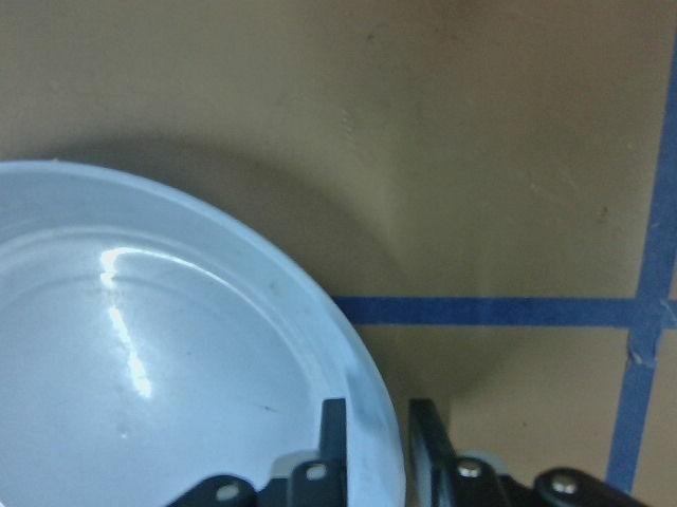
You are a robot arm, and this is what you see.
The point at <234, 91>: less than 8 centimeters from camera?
no

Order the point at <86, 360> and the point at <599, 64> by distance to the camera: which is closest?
point at <599, 64>

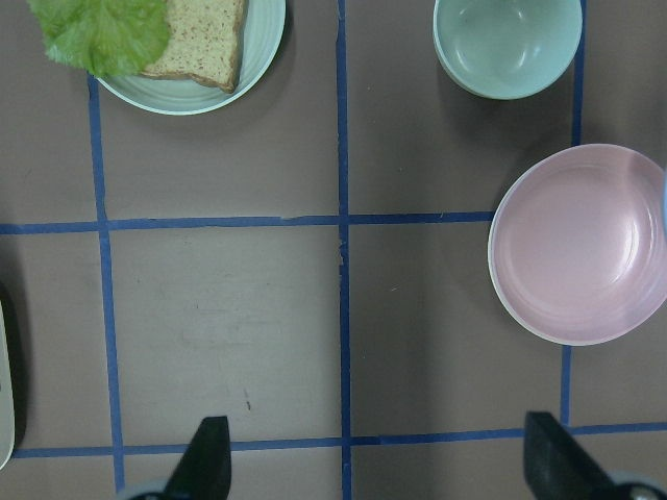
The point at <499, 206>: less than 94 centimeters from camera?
yes

